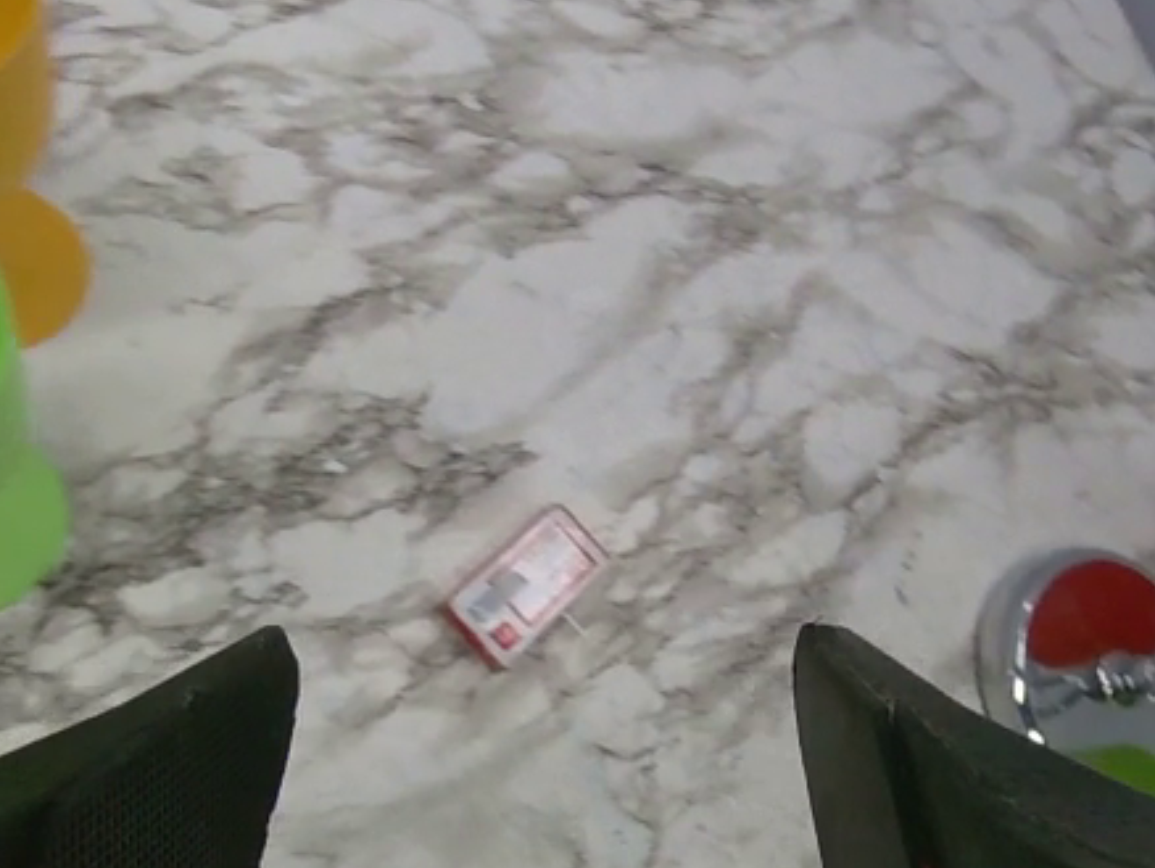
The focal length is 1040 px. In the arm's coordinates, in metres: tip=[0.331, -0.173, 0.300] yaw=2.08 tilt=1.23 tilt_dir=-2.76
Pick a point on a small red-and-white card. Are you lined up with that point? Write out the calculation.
Small red-and-white card: at (528, 587)
Spot straight below the gripper: (314, 789)
Error right in the picture ≈ 0.080 m
Error up in the picture ≈ 0.084 m
Picture right, in the arm's axes = (cos(yaw), sin(yaw)) = (cos(2.08), sin(2.08)) = (-0.487, 0.873)
Picture up, in the arm's axes = (-sin(yaw), cos(yaw)) = (-0.873, -0.487)
Move = error right × picture right + error up × picture up = 0.080 × (-0.487, 0.873) + 0.084 × (-0.873, -0.487) = (-0.112, 0.029) m
Target = tip + move = (0.331, -0.173) + (-0.112, 0.029) = (0.219, -0.144) m
Distance to move = √((-0.112)² + 0.029²) = 0.116 m
Lined up (within 0.02 m)? 0.116 ≥ 0.02, so no
